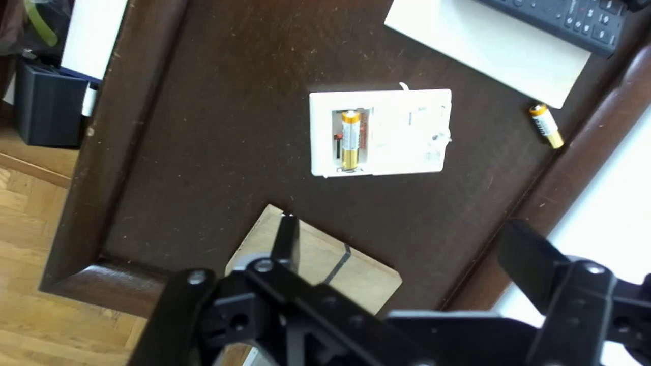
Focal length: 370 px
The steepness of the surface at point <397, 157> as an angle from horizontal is 15 deg.
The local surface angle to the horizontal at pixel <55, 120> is 43 deg.
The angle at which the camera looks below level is 66 deg.
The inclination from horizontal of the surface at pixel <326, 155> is 9 deg.
